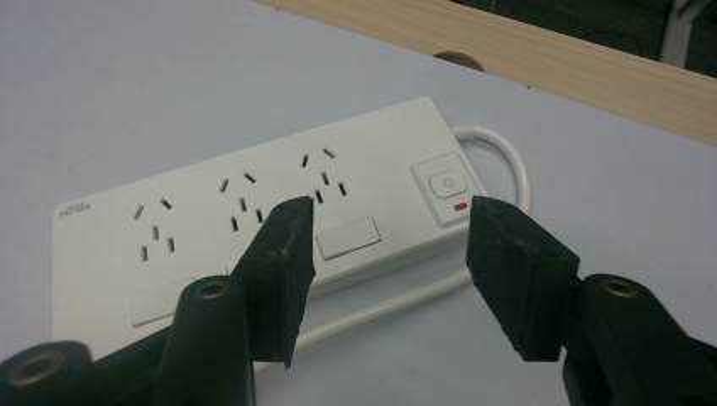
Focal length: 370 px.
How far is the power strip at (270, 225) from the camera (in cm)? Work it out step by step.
Actual size: about 21.4 cm
Edges: (52, 289), (469, 167)
Size in the image = sqrt((469 - 52)^2 + (289 - 167)^2) = 434 px
Distance from the camera = focal length * actual size / size in the image = 370 * 21.4 / 434 = 18.2 cm
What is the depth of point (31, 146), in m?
0.24
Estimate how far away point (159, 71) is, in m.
0.27
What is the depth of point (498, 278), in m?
0.09
